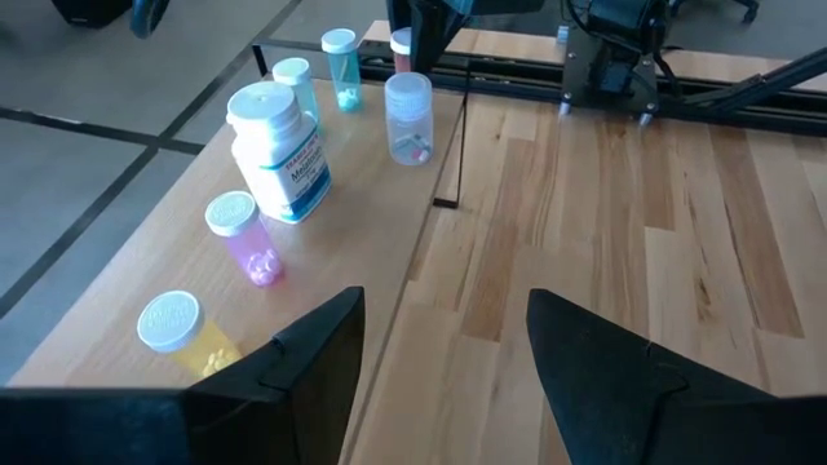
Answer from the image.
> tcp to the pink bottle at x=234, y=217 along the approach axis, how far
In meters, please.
0.109 meters along the approach axis.
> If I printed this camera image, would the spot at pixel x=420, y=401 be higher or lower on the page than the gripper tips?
In the camera image, the spot at pixel x=420, y=401 appears lower than the gripper tips.
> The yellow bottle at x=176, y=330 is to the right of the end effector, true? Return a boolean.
False
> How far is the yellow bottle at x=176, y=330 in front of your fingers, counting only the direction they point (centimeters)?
Around 5.7 centimeters forward.
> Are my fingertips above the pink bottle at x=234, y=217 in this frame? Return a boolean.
False.
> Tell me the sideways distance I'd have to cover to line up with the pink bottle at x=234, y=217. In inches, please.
Approximately 4.1 inches left.
